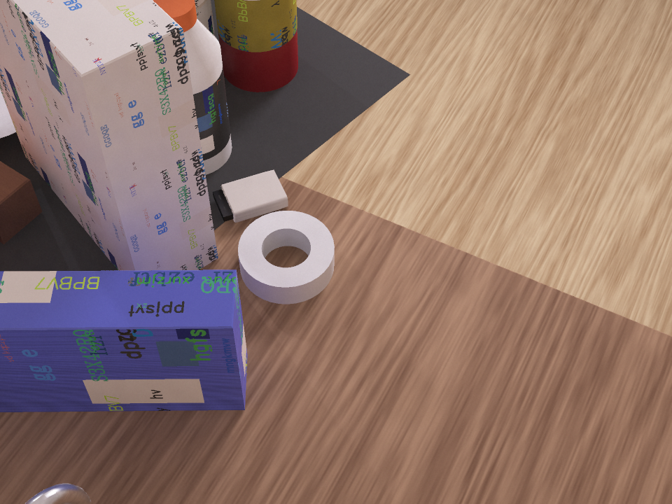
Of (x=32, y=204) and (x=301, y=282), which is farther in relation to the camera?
(x=32, y=204)

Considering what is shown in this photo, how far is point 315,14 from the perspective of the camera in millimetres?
1866

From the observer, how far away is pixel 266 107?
0.706 m

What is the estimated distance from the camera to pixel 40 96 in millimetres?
534

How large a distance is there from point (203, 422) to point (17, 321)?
0.418 ft

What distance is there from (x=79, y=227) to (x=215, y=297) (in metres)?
0.187

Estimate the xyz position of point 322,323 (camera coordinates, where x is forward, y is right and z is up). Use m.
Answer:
(0.590, -0.009, -0.045)

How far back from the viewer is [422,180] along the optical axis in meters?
1.602

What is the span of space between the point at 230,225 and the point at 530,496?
0.265 m

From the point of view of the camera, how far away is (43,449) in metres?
0.536

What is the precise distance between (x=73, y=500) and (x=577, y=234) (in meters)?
1.221

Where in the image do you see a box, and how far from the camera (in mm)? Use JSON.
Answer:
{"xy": [111, 124], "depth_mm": 476}

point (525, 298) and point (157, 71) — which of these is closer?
point (157, 71)

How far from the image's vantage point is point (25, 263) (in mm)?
615

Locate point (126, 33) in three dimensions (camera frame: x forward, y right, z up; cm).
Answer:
(46.1, -10.4, 10.9)

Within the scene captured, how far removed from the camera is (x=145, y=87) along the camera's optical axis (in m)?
0.474

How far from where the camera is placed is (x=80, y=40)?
45.7 centimetres
